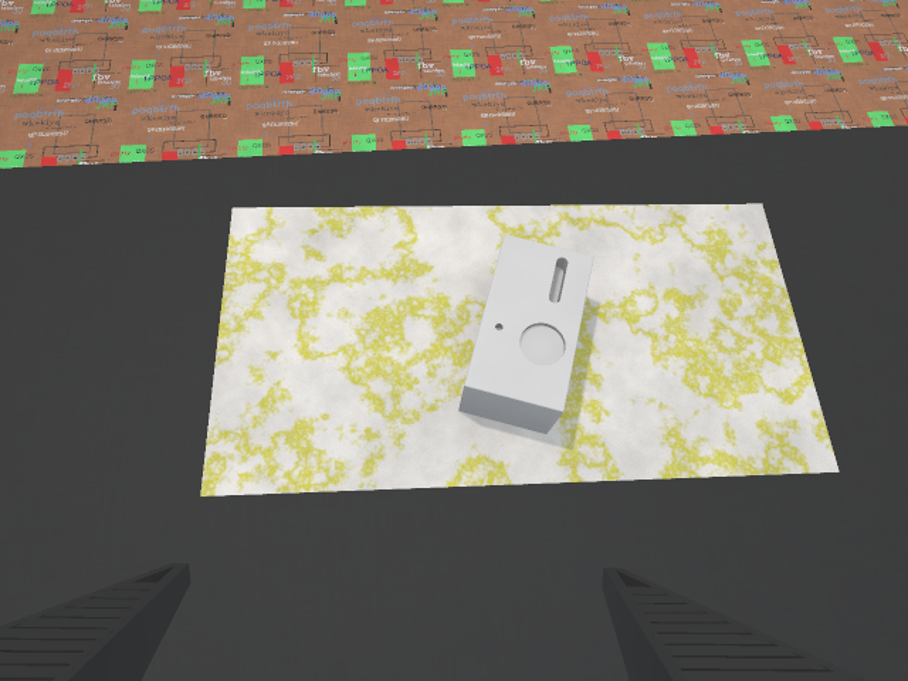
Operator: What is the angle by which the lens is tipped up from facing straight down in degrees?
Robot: 23
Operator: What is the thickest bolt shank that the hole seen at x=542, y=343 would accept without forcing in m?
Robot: 0.03
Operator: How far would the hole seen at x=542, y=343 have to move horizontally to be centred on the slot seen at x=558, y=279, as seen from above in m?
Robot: 0.05
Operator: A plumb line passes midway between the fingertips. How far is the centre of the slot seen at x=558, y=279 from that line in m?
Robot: 0.23
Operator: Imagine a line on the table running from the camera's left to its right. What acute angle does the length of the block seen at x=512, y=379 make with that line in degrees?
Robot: 75
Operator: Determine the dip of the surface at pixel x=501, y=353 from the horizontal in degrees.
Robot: 0
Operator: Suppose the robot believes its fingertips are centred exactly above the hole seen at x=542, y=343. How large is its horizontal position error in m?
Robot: 0.18
